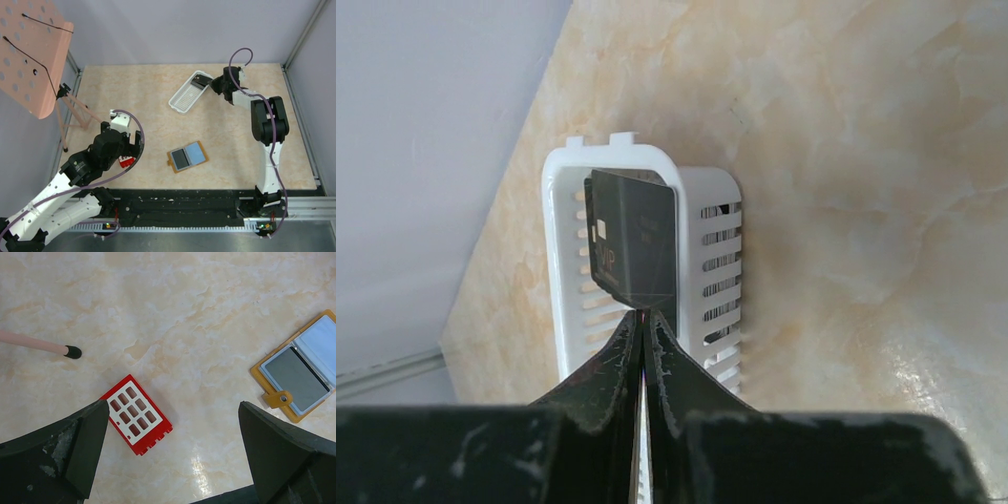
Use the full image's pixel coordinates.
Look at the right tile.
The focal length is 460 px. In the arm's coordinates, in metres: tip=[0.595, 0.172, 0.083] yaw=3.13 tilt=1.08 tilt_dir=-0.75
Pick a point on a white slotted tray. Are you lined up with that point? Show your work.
White slotted tray: pixel (558, 210)
Going straight down, the gripper lands at: (698, 303)
Gap right in the image: about -0.093 m
Gap up in the image: about 0.024 m
Image right, in the arm's axes = (cos(yaw), sin(yaw)) = (cos(3.13), sin(3.13)) = (-1.000, 0.012)
Image up, in the arm's axes = (-sin(yaw), cos(yaw)) = (-0.012, -1.000)
Move = gap right * image right + gap up * image up = -0.093 * (-1.000, 0.012) + 0.024 * (-0.012, -1.000) = (0.093, -0.025) m
Goal = tip + move = (0.595, 0.172) + (0.093, -0.025) = (0.688, 0.147) m
Length of the move = sqrt(0.093^2 + (-0.025)^2) = 0.096 m
Lined up (within 0.02 m)? 0.096 >= 0.02, so no
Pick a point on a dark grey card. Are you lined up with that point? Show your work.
Dark grey card: pixel (631, 246)
Going straight down, the gripper lands at: (698, 303)
Gap right in the image: about -0.039 m
Gap up in the image: about 0.014 m
Image right, in the arm's axes = (cos(yaw), sin(yaw)) = (cos(3.13), sin(3.13)) = (-1.000, 0.012)
Image up, in the arm's axes = (-sin(yaw), cos(yaw)) = (-0.012, -1.000)
Move = gap right * image right + gap up * image up = -0.039 * (-1.000, 0.012) + 0.014 * (-0.012, -1.000) = (0.039, -0.014) m
Goal = tip + move = (0.595, 0.172) + (0.039, -0.014) = (0.634, 0.158) m
Length of the move = sqrt(0.039^2 + (-0.014)^2) = 0.041 m
Lined up (within 0.02 m)? 0.041 >= 0.02, so no
